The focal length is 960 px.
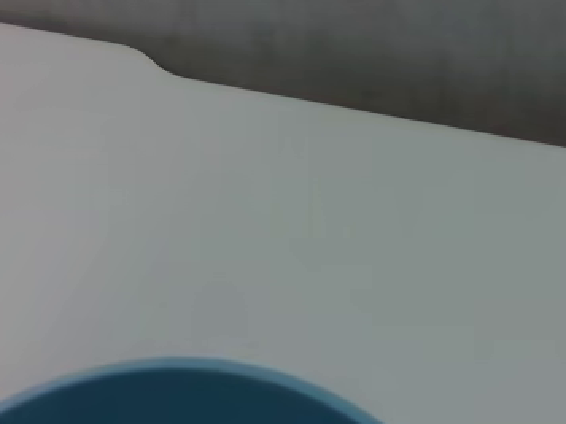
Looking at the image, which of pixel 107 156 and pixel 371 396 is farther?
pixel 107 156

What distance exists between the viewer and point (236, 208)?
0.486 m

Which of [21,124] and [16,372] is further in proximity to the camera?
[21,124]

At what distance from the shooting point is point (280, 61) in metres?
0.596

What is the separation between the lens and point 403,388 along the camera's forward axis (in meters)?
0.379

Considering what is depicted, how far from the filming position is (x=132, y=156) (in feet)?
1.748

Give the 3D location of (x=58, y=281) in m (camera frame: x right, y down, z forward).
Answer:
(-0.104, 0.032, 0.446)

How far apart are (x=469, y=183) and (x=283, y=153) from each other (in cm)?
10.2

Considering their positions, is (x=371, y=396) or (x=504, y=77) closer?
(x=371, y=396)

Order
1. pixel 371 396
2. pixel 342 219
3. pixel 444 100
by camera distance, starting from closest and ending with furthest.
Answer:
pixel 371 396, pixel 342 219, pixel 444 100

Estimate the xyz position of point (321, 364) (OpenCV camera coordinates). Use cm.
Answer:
(1.6, 6.2, 39.2)

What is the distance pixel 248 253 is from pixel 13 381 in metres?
0.123

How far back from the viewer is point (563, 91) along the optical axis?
52.1 cm

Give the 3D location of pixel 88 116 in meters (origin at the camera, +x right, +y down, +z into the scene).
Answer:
(-0.115, -0.057, 0.571)

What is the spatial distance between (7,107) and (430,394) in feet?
1.104

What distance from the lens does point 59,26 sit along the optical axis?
67.1 cm

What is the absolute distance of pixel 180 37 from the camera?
2.044ft

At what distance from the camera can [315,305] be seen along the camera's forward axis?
42.2cm

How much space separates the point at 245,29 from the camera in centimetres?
59.5

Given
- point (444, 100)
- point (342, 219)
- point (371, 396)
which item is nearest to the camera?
point (371, 396)

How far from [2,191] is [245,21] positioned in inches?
7.21

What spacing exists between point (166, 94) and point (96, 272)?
6.69 inches

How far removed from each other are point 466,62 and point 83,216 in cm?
22.6
